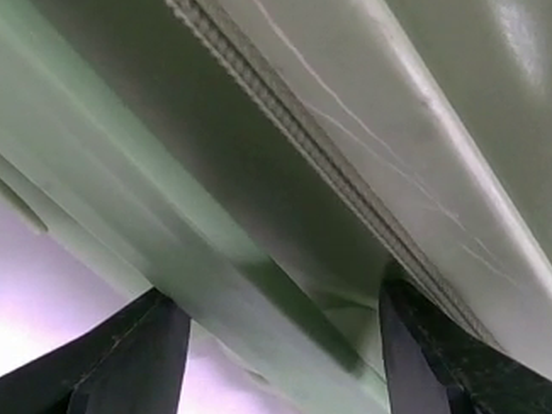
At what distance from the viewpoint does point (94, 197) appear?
0.114 m

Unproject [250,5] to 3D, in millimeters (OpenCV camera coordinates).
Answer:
(-4, -30, 101)

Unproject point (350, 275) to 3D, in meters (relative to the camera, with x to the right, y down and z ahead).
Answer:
(0.016, 0.015, 0.142)

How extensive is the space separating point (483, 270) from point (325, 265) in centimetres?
3.3

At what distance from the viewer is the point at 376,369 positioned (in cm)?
14.6

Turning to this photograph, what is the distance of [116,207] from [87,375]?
0.033 meters

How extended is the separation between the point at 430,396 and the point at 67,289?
13.4cm

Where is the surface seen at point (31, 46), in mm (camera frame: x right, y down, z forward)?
(-33, -22, 92)

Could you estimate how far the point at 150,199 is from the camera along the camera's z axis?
10.9cm

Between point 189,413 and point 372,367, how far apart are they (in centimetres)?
9.9

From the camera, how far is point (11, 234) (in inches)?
7.23

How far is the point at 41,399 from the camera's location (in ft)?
0.267

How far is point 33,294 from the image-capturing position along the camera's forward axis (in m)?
0.187

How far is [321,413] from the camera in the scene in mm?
159

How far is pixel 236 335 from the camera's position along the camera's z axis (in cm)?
13.8

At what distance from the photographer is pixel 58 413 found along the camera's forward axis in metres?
0.078
